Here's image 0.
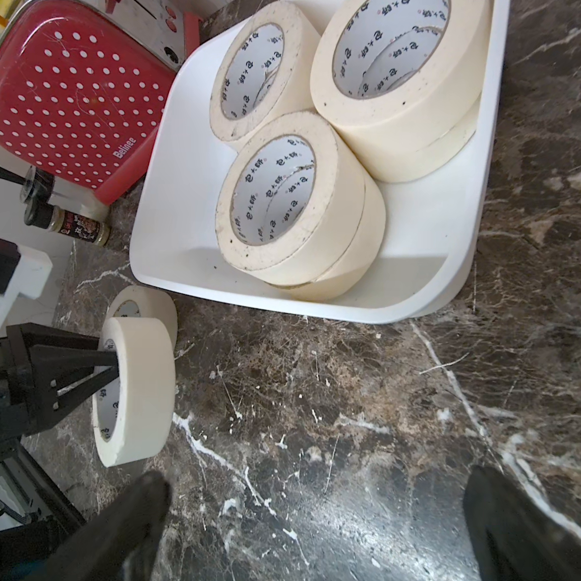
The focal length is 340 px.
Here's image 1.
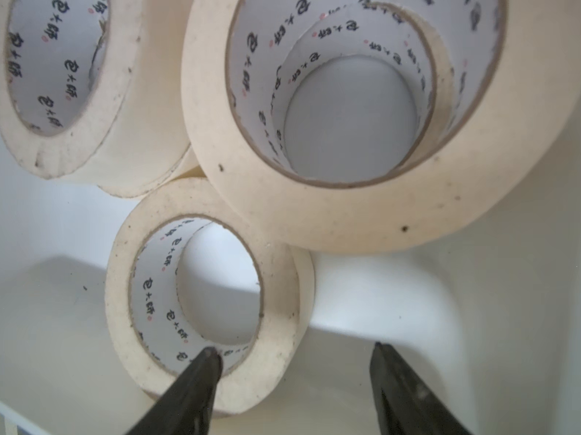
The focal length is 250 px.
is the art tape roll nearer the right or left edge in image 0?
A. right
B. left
B. left
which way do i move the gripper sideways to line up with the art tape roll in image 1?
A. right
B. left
A. right
